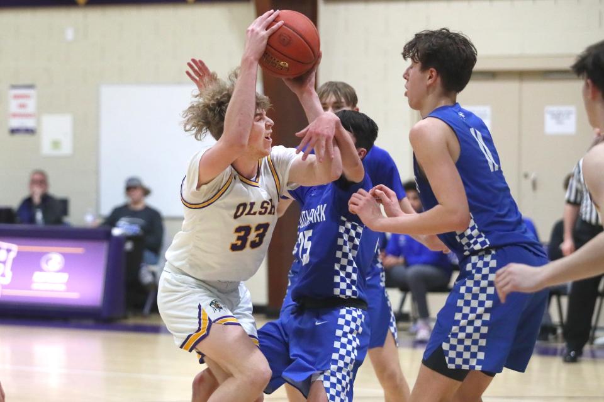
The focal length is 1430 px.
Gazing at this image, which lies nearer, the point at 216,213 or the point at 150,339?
the point at 216,213

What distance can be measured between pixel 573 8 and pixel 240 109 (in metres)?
12.5

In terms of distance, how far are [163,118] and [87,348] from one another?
20.4 feet

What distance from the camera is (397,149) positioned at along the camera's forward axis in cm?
1793

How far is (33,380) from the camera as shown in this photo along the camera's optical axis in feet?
34.9

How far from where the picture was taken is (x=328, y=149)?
551 cm

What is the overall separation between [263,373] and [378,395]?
4358 mm

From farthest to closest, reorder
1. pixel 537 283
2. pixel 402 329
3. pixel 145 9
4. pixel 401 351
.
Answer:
1. pixel 145 9
2. pixel 402 329
3. pixel 401 351
4. pixel 537 283

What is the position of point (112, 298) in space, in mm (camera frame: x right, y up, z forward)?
(-2153, -1103, 16252)

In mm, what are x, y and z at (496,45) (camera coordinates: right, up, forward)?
(2376, 1898, 17524)

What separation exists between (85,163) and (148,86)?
1400 millimetres

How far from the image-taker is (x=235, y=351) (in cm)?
553

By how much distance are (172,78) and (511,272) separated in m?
15.0

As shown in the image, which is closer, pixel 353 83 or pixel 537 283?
pixel 537 283

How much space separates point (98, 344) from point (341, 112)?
808 centimetres

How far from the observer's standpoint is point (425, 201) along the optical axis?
542 cm

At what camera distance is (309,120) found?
5812mm

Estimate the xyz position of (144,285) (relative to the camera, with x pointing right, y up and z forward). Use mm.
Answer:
(-1943, -1036, 17654)

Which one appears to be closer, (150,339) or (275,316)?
(150,339)

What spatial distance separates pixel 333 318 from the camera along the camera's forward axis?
5726 millimetres

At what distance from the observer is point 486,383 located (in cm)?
514

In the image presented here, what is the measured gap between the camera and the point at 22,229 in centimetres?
1660

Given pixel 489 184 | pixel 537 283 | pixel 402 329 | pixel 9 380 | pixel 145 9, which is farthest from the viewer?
pixel 145 9
